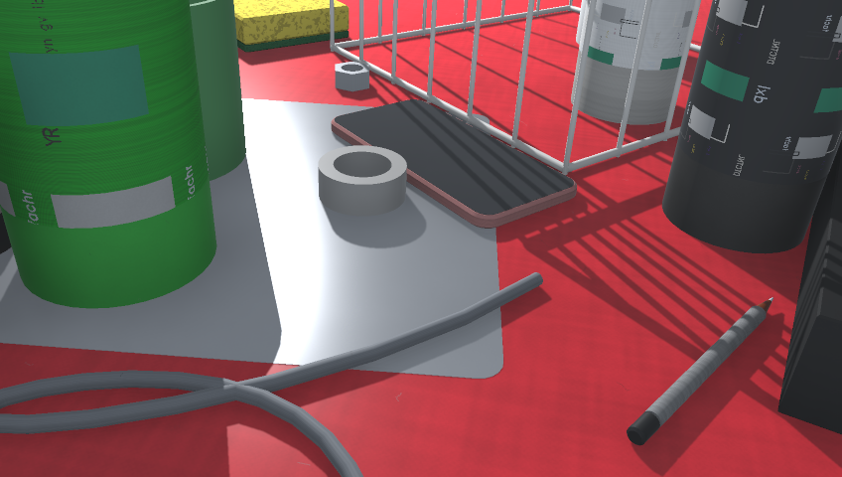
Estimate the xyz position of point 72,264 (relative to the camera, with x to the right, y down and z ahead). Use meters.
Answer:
(-0.143, 0.011, 0.304)

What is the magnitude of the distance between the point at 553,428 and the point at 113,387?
163mm

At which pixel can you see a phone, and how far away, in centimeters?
[458, 162], 43.7 centimeters

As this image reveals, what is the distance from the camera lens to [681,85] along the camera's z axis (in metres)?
0.60

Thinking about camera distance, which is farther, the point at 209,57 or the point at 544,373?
the point at 209,57

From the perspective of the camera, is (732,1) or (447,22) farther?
(447,22)

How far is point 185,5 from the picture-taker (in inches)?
11.50

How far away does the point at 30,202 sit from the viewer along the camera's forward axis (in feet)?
0.95

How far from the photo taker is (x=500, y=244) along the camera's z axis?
14.81 inches

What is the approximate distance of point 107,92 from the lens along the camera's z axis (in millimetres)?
272

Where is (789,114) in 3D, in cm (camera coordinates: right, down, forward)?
(17.1, -5.7, 34.2)

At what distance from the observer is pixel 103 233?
0.30m

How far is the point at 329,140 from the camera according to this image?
474 millimetres

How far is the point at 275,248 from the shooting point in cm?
36.2

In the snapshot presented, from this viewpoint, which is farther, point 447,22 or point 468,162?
point 447,22

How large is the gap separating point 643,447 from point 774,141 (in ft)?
0.56

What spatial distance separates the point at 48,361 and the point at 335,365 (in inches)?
4.40

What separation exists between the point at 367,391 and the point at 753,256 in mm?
219

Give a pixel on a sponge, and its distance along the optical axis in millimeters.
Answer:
(287, 23), 625 millimeters
